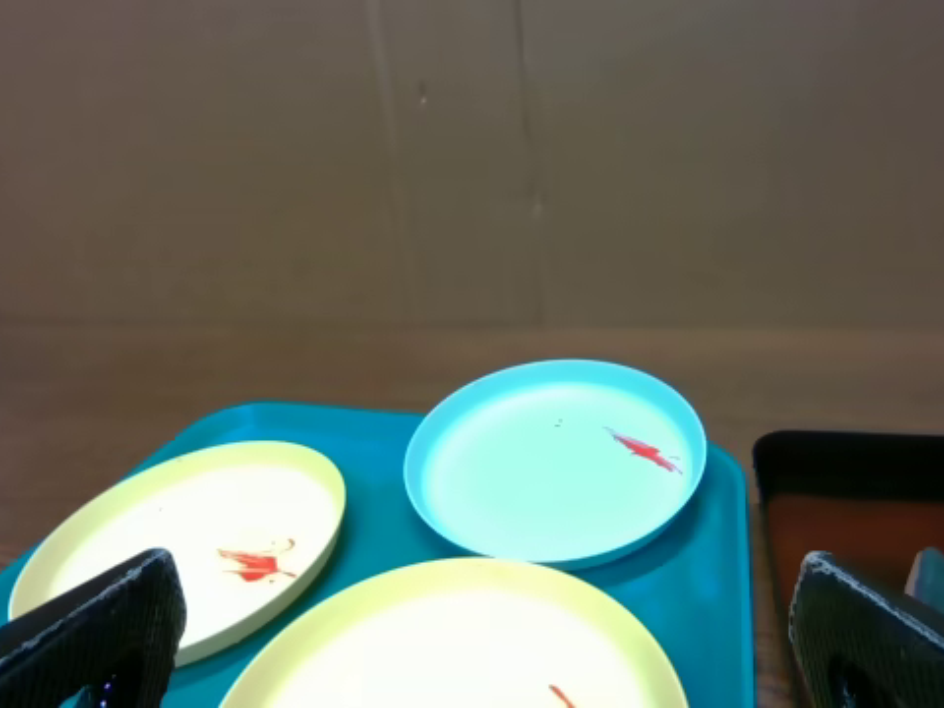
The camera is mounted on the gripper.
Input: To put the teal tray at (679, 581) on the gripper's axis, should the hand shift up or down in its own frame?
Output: Down.
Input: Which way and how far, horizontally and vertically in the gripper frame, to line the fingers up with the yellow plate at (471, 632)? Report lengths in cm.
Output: Left 0.7 centimeters and down 17.6 centimeters.
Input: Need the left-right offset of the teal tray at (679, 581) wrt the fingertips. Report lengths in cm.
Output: Right 9.9 centimeters.
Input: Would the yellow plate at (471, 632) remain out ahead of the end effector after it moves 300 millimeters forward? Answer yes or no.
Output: No.
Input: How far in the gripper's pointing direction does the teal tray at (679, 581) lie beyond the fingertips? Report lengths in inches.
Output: Approx. 6.9 inches.
